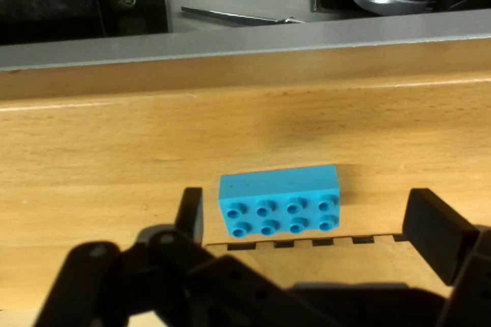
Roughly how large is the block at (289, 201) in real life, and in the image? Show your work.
Real span ≈ 6.3 cm
Opposite edges: (220, 207), (339, 197)
Span in the image = √((339 − 220)² + (207 − 197)²) = 119 px
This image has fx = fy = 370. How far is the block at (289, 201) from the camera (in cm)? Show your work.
Depth = focal length × real span ÷ span in the image = 370 × 6.3 ÷ 119 = 19.6 cm
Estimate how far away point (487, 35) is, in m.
0.189
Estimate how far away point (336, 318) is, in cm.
8.3
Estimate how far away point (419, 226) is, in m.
0.150
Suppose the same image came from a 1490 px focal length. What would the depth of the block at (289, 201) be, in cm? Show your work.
Depth = focal length × real span ÷ span in the image = 1490 × 6.3 ÷ 119 = 78.9 cm
